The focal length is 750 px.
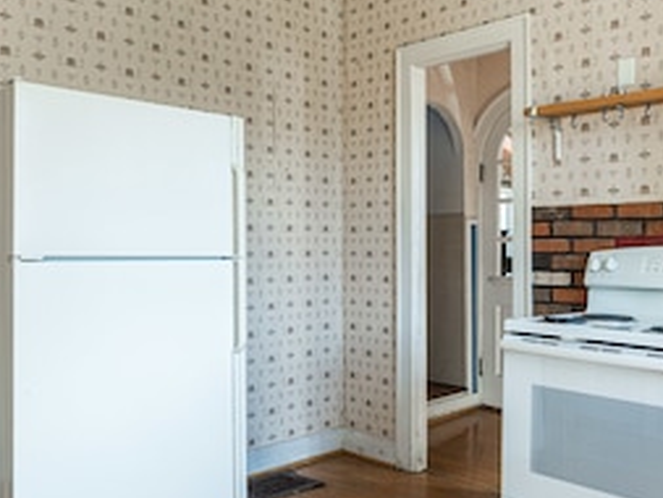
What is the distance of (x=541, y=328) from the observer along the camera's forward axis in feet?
8.32

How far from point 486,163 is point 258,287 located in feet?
8.30

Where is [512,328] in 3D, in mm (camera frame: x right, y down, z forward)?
(651, 287, 2612)

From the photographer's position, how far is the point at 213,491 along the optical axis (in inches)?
110

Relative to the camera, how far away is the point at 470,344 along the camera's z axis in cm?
562

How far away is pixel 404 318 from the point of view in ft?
12.8

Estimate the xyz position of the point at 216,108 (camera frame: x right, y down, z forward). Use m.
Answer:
(-0.56, -0.69, 3.77)

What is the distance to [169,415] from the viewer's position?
2.68 m

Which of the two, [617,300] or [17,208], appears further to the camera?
[617,300]

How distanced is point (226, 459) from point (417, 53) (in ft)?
7.37

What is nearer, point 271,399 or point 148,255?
point 148,255

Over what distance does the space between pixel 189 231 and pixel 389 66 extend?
5.86 ft

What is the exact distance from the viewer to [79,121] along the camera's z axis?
2476 mm

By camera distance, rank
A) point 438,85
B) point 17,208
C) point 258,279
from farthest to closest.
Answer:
point 438,85 → point 258,279 → point 17,208

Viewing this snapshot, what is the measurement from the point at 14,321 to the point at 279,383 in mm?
1859

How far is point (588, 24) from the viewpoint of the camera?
3071mm

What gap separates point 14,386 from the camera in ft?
7.71

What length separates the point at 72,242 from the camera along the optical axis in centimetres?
246

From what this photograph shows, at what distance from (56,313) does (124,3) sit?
1.65m

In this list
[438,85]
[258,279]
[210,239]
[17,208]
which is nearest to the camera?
[17,208]

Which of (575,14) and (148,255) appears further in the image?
(575,14)

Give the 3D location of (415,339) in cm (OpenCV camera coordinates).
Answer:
(45, 48, 388)

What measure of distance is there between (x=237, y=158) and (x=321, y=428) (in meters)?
1.91
